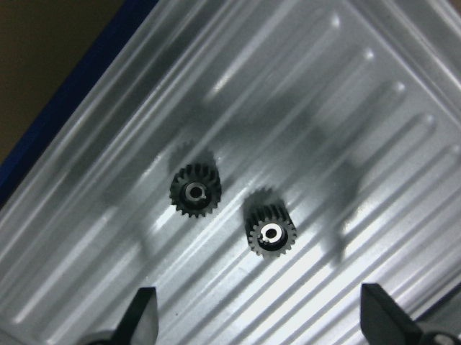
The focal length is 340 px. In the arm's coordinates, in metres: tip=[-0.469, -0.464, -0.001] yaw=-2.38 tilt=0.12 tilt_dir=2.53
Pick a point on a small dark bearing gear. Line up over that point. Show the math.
Small dark bearing gear: at (196, 186)
Spot straight below the gripper: (255, 288)
Gap right in the picture ≈ -0.025 m
Gap up in the picture ≈ 0.056 m
Picture right, in the arm's axes = (cos(yaw), sin(yaw)) = (cos(-2.38), sin(-2.38)) = (-0.724, -0.690)
Picture up, in the arm's axes = (-sin(yaw), cos(yaw)) = (0.690, -0.724)
Move = gap right × picture right + gap up × picture up = -0.025 × (-0.724, -0.690) + 0.056 × (0.690, -0.724) = (0.057, -0.023) m
New position = tip + move = (-0.469, -0.464) + (0.057, -0.023) = (-0.412, -0.487) m
Length of the move = √(0.057² + (-0.023)²) = 0.061 m
Lined up to begin with (within 0.02 m)? 0.061 ≥ 0.02, so no
